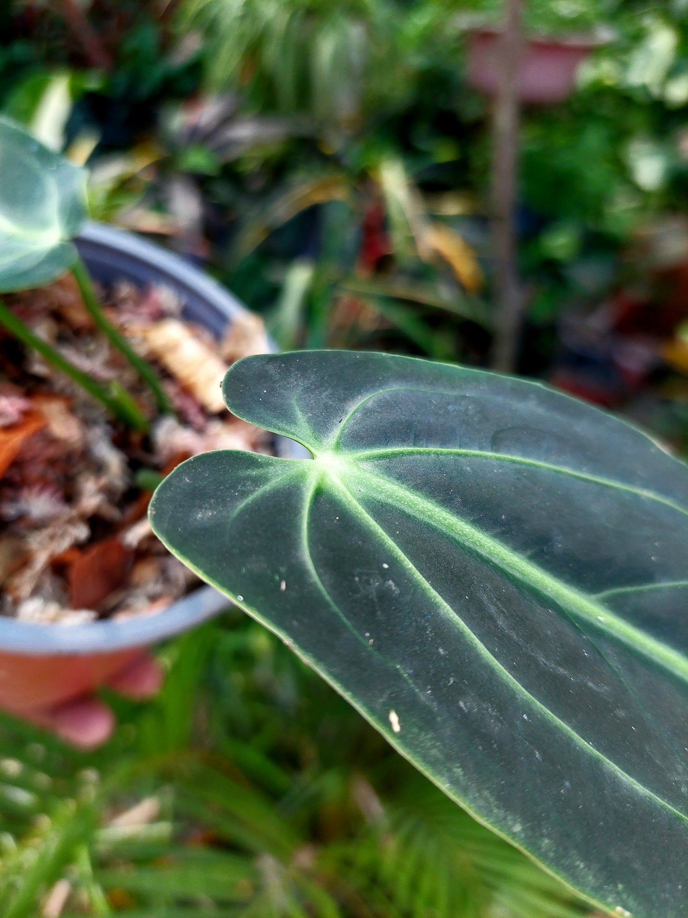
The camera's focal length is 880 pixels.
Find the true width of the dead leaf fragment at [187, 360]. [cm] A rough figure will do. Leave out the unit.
2
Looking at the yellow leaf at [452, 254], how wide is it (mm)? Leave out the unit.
25
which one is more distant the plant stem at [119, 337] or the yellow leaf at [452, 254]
yellow leaf
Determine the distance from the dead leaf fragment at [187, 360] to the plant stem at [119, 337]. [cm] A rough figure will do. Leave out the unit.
4
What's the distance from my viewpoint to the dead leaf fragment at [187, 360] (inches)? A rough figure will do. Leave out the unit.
15
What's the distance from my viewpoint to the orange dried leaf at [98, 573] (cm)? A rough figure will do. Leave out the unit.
34
